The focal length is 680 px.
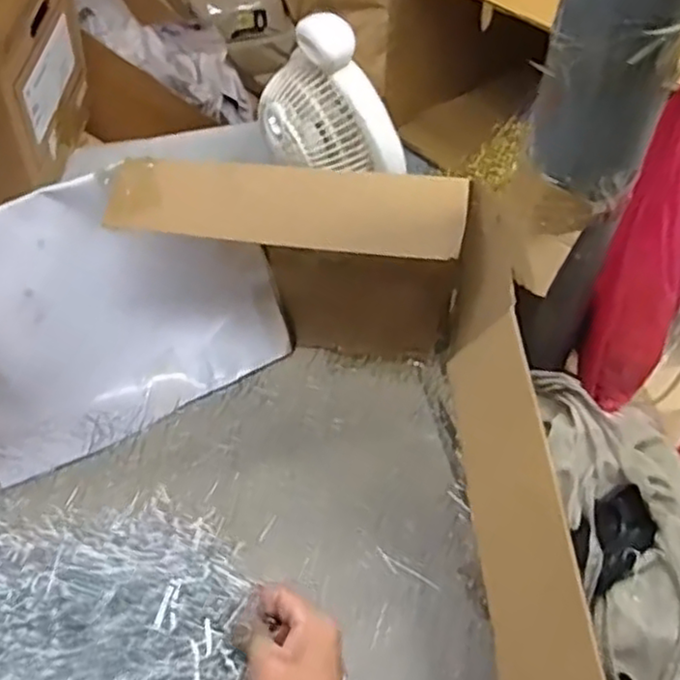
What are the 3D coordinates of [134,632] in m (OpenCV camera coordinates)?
(-0.135, 0.190, 0.466)

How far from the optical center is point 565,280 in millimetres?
613

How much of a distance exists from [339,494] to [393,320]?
0.21 meters

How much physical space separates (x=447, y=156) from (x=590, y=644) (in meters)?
0.79

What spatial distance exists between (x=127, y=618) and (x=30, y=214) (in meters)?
0.47

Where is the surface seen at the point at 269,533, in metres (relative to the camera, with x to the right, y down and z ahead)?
(-0.074, 0.198, 0.732)

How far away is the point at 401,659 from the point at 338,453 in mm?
214

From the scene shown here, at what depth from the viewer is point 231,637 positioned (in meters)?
0.48

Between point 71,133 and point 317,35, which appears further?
point 71,133

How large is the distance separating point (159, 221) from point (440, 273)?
12.62 inches

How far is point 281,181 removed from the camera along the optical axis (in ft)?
2.22

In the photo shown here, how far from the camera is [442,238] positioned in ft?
2.13

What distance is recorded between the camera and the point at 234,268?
840 millimetres

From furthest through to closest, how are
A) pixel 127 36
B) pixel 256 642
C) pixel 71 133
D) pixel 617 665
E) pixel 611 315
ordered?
pixel 127 36, pixel 71 133, pixel 611 315, pixel 617 665, pixel 256 642

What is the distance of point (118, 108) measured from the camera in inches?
51.56

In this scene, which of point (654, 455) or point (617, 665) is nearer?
point (617, 665)

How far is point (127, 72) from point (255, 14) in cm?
88.8

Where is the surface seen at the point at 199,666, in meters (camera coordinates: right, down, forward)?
(-0.094, 0.214, 0.474)

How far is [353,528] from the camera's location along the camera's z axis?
2.415 feet

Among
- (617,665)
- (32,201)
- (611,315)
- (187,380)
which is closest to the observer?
(617,665)

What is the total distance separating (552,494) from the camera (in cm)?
47.5

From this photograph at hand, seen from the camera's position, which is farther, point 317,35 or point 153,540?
point 317,35

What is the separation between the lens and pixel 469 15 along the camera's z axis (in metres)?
1.11
